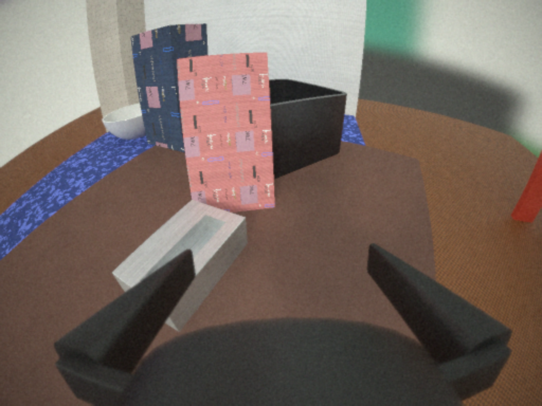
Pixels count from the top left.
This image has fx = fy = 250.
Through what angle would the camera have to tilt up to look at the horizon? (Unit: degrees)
37°.
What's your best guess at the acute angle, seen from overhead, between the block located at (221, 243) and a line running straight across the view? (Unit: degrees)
65°.
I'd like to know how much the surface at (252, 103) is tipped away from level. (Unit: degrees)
74°.
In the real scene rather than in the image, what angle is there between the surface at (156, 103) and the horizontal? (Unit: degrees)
90°.
